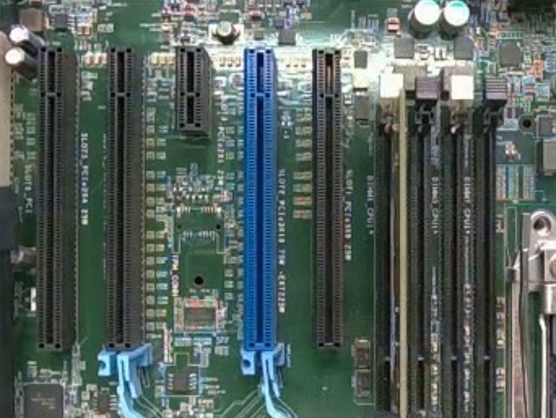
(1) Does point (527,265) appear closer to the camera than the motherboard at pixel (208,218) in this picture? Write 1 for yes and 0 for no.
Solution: 1
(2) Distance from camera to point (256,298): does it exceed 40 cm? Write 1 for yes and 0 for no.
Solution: 0
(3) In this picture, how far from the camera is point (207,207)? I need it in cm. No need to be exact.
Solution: 20 cm
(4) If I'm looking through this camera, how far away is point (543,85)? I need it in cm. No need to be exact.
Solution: 20 cm
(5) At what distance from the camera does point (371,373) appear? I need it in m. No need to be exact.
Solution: 0.20 m
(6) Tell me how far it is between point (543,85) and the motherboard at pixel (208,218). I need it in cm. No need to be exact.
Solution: 11 cm
